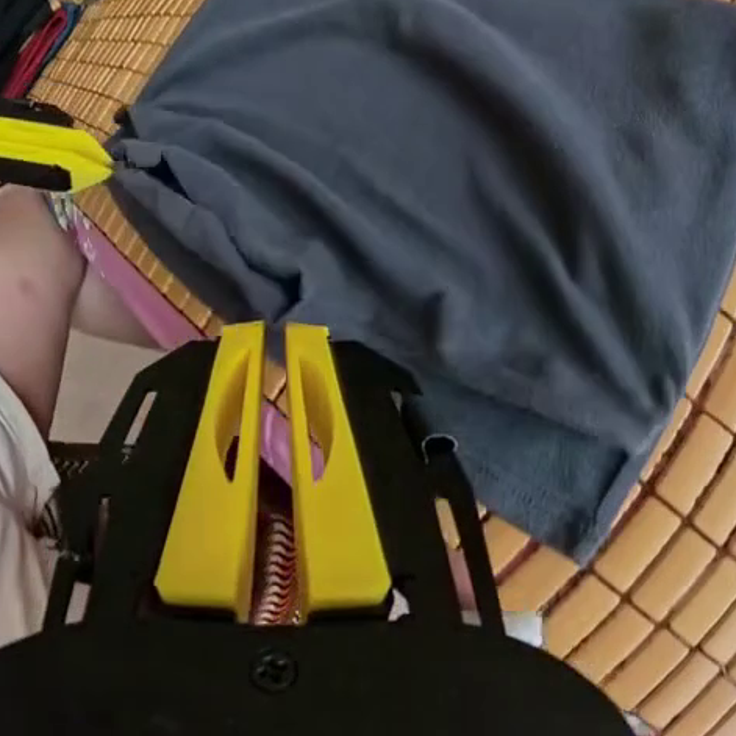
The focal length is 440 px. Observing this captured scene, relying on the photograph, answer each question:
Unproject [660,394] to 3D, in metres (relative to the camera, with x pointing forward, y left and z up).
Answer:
(0.142, -0.105, -0.011)

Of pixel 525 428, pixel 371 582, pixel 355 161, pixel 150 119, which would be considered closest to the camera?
pixel 371 582

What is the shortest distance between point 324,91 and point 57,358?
0.366 metres

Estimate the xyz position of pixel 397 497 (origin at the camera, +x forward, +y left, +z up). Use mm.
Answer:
(76, -6, -23)

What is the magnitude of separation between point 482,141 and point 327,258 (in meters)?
0.090

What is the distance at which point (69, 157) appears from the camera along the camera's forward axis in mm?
175

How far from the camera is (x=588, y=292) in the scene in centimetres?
15.5

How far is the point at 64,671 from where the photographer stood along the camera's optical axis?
39mm

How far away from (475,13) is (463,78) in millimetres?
54

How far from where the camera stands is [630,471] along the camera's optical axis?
14.7 centimetres

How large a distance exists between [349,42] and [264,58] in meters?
0.062

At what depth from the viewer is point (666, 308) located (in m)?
0.139

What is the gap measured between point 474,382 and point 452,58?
161mm

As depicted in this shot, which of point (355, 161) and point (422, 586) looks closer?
point (422, 586)

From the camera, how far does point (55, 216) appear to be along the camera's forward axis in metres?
0.375

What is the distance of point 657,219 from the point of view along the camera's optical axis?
14.2cm

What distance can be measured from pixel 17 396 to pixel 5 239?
0.556ft

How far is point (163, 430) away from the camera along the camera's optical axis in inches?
3.10

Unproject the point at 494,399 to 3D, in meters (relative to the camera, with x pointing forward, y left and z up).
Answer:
(0.170, -0.050, -0.012)

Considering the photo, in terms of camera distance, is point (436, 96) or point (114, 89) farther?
point (114, 89)

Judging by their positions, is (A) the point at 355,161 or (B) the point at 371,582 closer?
(B) the point at 371,582

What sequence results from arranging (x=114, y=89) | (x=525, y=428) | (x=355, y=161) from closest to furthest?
(x=525, y=428) → (x=355, y=161) → (x=114, y=89)

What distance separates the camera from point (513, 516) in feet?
0.527
